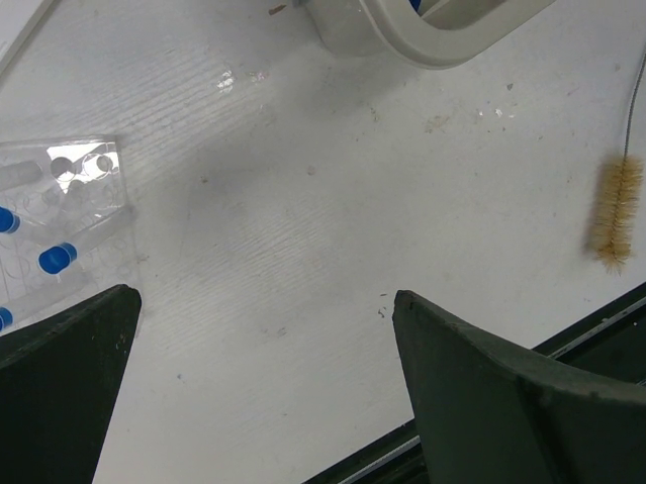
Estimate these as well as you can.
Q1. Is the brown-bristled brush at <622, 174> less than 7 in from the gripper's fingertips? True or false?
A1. false

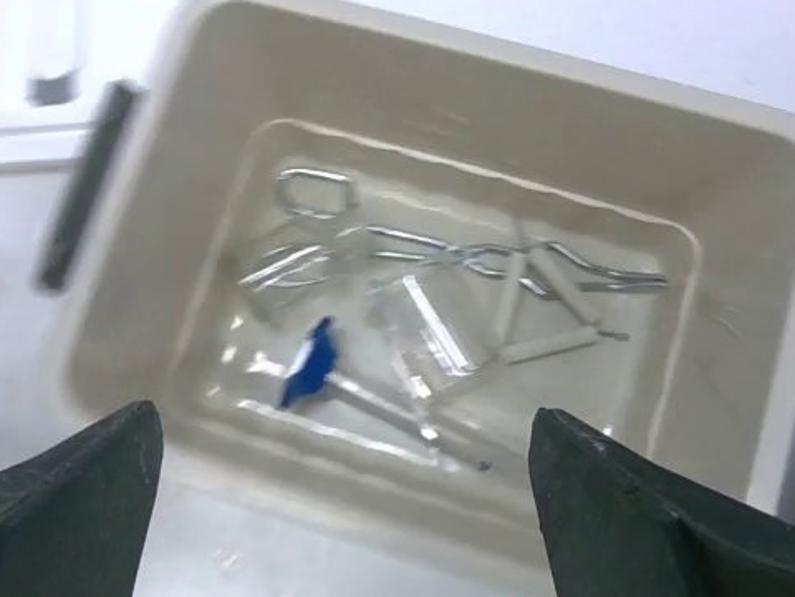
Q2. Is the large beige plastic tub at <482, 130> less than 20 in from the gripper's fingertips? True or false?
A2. true

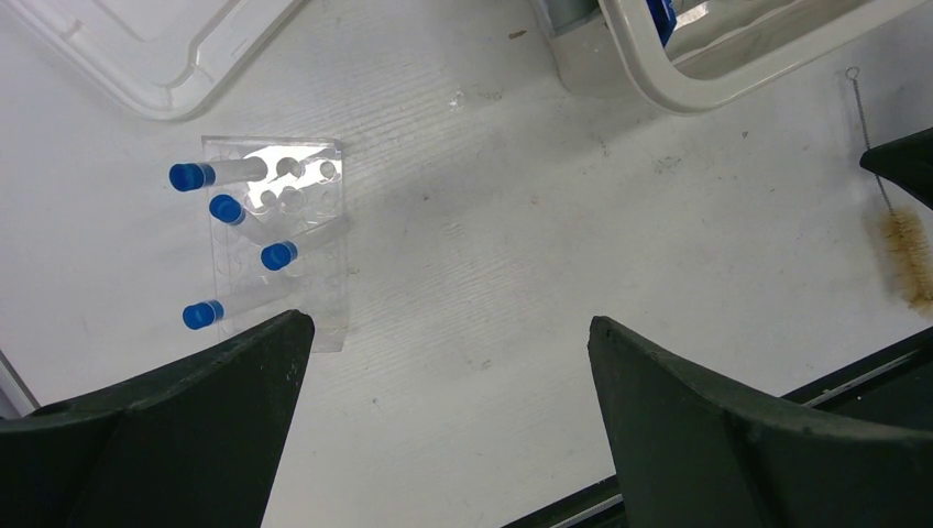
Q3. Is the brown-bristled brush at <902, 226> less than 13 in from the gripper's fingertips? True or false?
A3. false

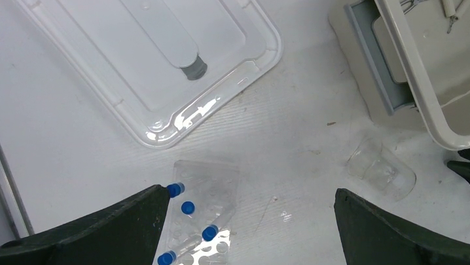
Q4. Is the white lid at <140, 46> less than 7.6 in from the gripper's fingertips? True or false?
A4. false

